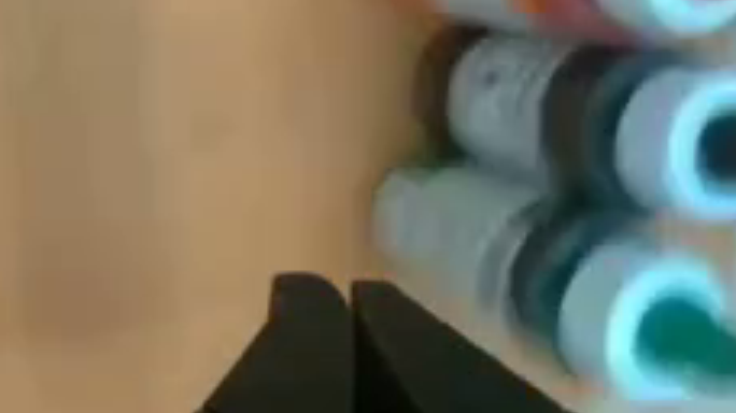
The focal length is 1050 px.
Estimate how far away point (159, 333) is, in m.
0.27
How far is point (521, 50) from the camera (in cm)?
23.0
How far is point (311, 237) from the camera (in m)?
0.27
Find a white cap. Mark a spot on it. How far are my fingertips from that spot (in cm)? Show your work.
Where the fingertips would meet: at (347, 315), depth: about 10.9 cm
White cap: at (682, 98), depth: about 18.5 cm
Forward = object depth - fingertip depth = 18.5 - 10.9 = 7.6 cm
Right of the fingertips: about 6.7 cm
Down from the fingertips: about -2.5 cm
Distance = sqrt(forward^2 + right^2 + down^2) = sqrt(7.6^2 + 6.7^2 + (-2.5)^2) = 10.4 cm
